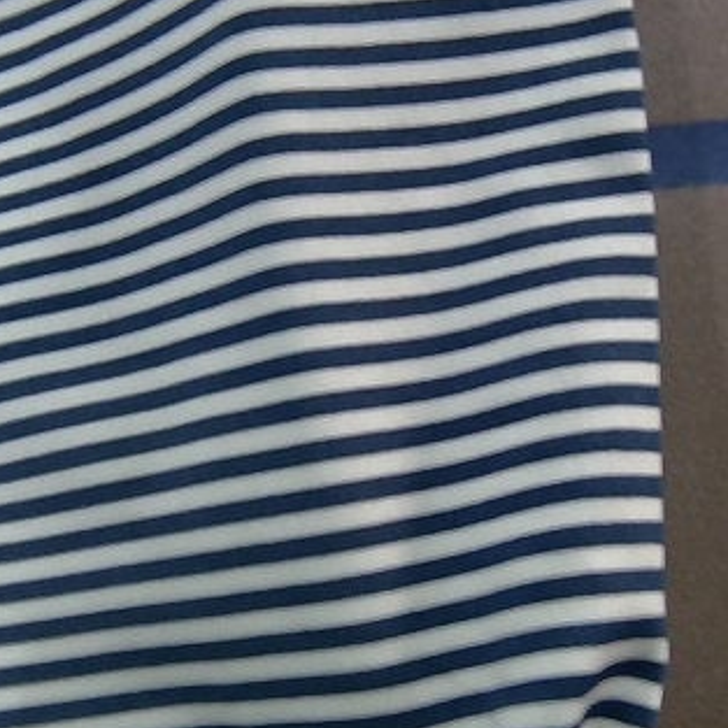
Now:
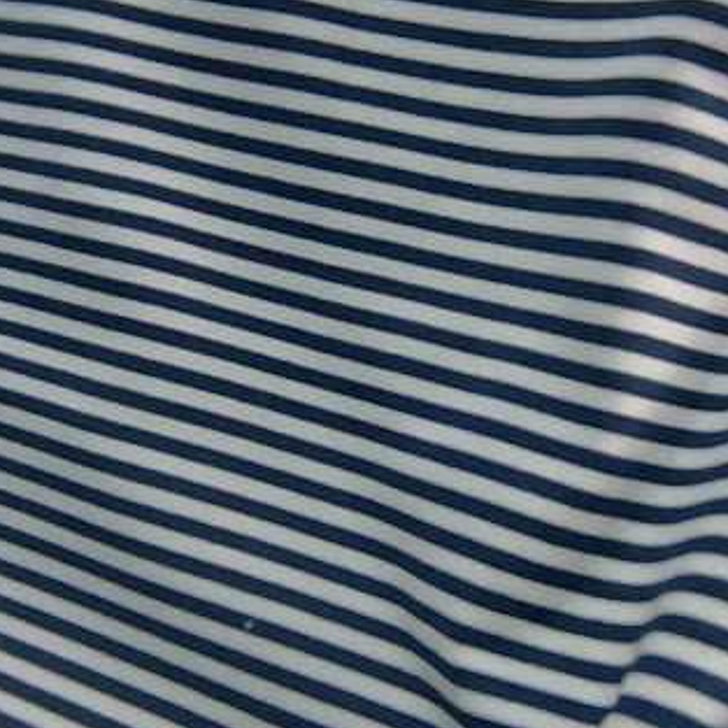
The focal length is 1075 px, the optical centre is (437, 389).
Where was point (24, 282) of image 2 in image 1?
out of view
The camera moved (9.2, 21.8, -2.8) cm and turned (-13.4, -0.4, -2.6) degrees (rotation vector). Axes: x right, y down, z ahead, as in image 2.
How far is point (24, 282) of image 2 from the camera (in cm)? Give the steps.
Match in image 1: out of view, so can't triangulate
Estimated depth ≈ 23.3 cm
